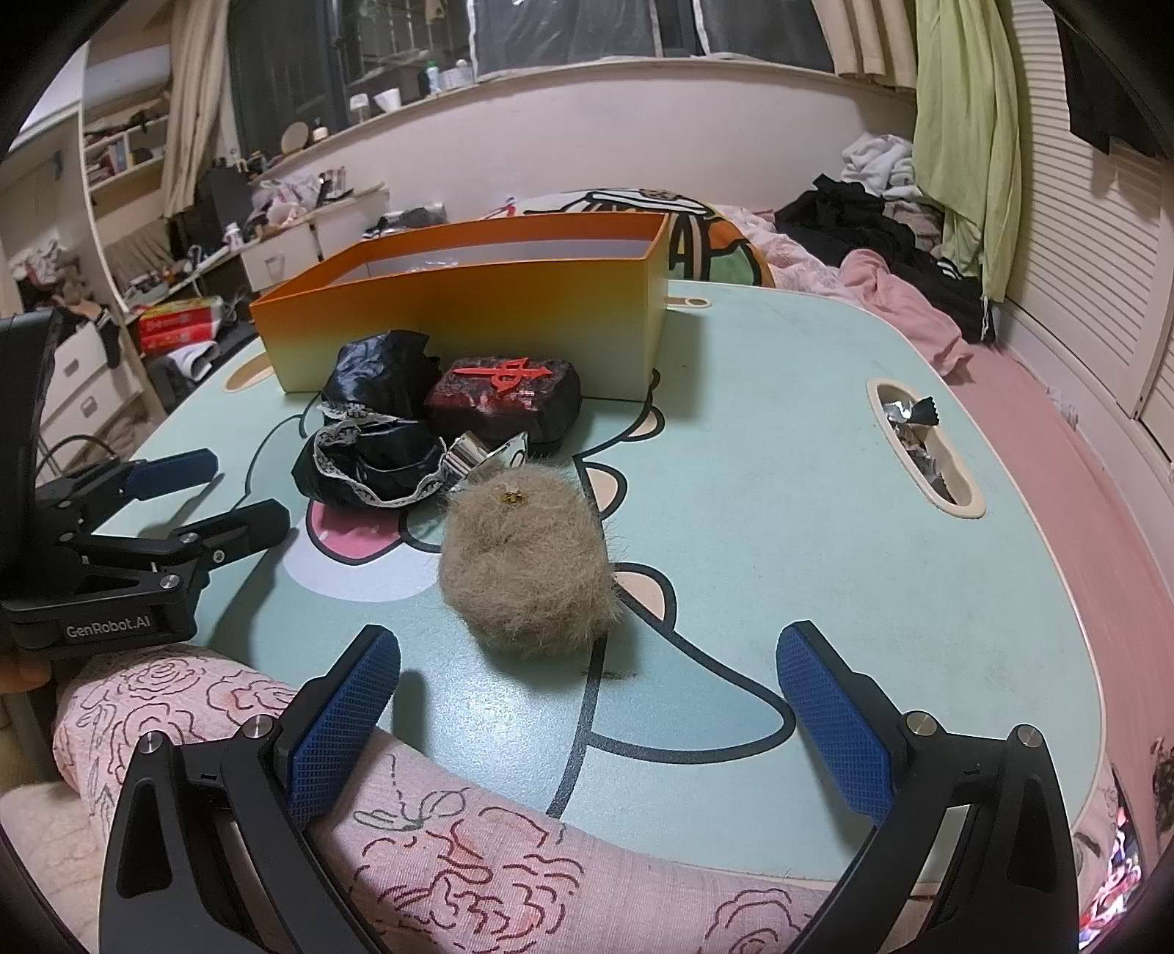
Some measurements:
Between the pink rose-patterned cloth at (x=441, y=845) and the orange box at (x=470, y=309), the one lying at greater depth is the orange box.
Of the tan fluffy ball at (x=525, y=566) and the red emblem at (x=502, y=374), the camera is closer to the tan fluffy ball.
The tan fluffy ball at (x=525, y=566) measures 4.2 centimetres across.
